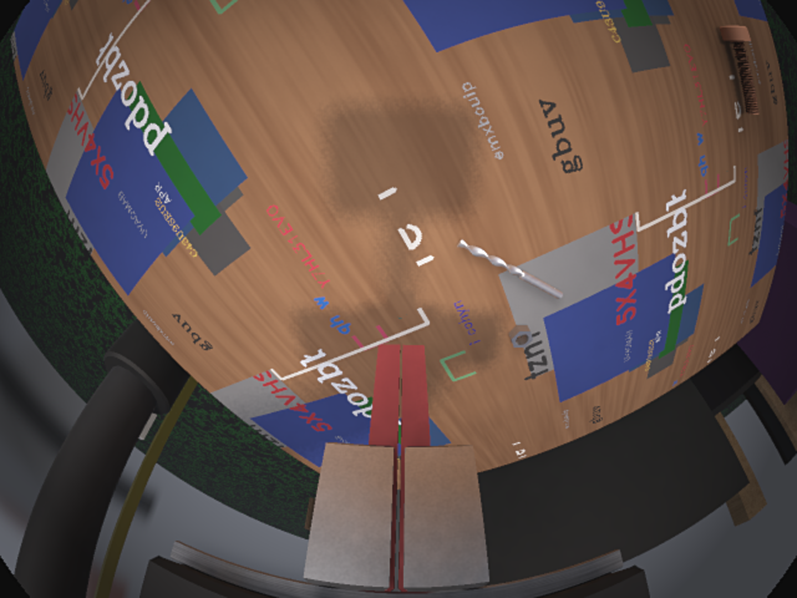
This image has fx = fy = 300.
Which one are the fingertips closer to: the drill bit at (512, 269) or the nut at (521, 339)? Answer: the drill bit
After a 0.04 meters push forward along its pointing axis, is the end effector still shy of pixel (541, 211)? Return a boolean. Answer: true
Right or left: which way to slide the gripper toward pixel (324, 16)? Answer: left
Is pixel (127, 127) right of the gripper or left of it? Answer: left
